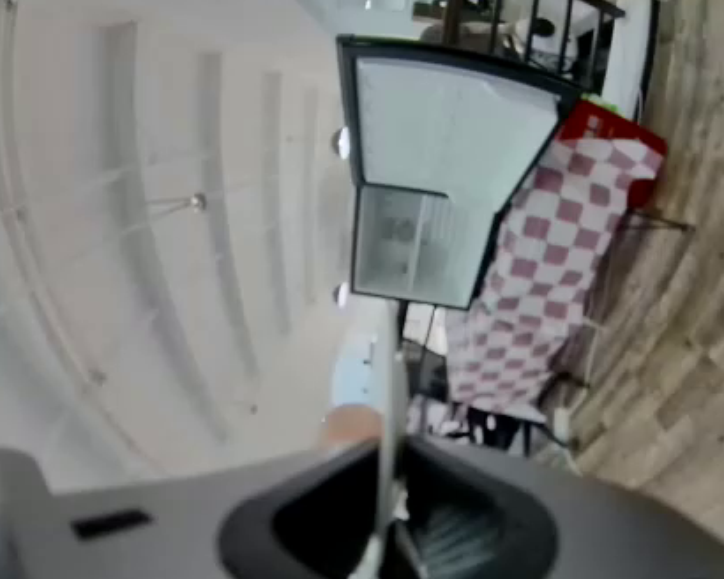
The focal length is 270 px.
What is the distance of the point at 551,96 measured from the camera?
343mm

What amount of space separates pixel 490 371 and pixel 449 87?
950 millimetres

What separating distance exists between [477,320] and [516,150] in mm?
602

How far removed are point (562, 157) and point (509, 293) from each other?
0.43 metres

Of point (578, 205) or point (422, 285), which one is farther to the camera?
point (422, 285)

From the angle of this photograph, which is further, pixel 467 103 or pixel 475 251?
pixel 475 251

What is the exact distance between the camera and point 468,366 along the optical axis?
94.8 cm

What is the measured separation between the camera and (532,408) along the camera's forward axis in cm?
98.2

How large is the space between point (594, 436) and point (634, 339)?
517 mm

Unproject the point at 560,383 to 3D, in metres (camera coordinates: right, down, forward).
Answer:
(1.124, 0.527, 1.208)

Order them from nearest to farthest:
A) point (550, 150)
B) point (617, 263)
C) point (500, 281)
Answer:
1. point (550, 150)
2. point (500, 281)
3. point (617, 263)

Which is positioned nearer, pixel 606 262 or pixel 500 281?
pixel 500 281

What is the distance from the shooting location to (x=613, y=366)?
886mm

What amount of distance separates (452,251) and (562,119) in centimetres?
70.2

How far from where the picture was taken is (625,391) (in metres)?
0.78

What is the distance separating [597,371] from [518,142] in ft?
3.95

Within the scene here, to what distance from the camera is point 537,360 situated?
891 mm

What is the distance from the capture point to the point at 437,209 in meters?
0.99

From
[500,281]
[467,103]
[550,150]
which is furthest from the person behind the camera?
[500,281]

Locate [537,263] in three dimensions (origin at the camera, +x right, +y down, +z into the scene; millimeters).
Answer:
(527, -85, 703)

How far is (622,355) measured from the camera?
0.84 m

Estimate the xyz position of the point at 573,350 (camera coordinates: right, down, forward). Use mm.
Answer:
(1141, 317, 1159)

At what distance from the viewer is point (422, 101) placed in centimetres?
46.1
